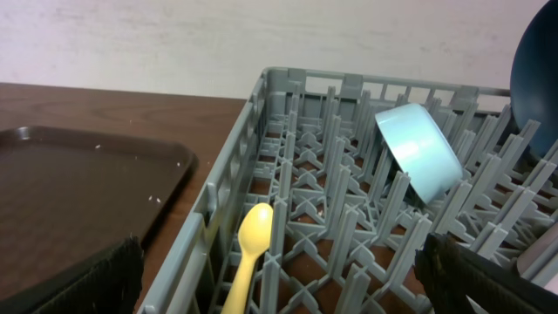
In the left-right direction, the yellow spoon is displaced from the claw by 2.0 cm left.
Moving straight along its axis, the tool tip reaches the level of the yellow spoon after 13.0 cm.
